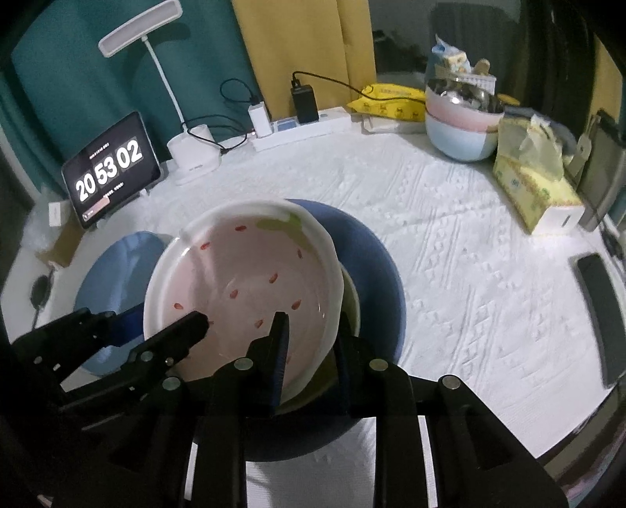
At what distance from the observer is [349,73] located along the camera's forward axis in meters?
0.354

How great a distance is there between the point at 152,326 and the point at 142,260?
0.666 ft

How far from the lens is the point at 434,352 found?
161 millimetres

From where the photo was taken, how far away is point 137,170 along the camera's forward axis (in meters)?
0.383

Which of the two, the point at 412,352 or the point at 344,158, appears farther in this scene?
the point at 344,158

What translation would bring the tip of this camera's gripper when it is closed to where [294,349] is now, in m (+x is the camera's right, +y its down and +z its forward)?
(-0.010, 0.018, 0.003)

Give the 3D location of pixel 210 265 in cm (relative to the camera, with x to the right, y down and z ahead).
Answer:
(-6.5, 0.7, 14.9)

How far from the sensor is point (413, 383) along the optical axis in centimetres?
7.3

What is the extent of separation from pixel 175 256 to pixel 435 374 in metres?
0.202

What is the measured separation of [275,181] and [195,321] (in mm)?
254

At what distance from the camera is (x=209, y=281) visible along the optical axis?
151 millimetres

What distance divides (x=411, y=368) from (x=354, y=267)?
0.096m

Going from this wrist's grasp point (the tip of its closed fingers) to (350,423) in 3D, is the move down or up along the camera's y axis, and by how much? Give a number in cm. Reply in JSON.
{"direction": "down", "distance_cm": 3.4}

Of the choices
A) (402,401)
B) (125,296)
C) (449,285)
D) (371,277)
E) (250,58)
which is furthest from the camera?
(250,58)

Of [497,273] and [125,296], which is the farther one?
[125,296]

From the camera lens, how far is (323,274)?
112mm

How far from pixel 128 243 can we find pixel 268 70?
36.9 cm

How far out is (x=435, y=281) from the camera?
0.642ft

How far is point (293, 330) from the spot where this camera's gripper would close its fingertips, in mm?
17

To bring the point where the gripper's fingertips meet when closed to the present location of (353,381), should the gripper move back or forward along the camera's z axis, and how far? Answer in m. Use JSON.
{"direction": "back", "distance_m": 0.055}

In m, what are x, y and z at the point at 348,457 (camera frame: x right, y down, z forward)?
(0.028, 0.146, 0.127)

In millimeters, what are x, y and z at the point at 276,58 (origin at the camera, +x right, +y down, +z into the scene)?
(-59, -345, 313)

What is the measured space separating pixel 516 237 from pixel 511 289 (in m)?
0.072

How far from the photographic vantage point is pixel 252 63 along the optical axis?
32.2 cm

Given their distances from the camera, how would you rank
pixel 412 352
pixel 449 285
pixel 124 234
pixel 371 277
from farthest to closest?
pixel 124 234, pixel 449 285, pixel 412 352, pixel 371 277

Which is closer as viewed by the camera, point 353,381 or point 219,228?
point 353,381

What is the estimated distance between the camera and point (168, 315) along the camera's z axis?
12.5 centimetres
